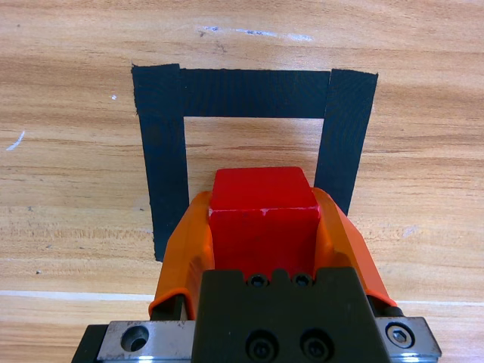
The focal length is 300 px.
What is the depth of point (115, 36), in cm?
11.8
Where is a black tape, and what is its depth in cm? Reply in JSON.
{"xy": [352, 88], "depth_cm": 12.6}
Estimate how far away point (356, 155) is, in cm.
14.0
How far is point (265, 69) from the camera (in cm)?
12.3
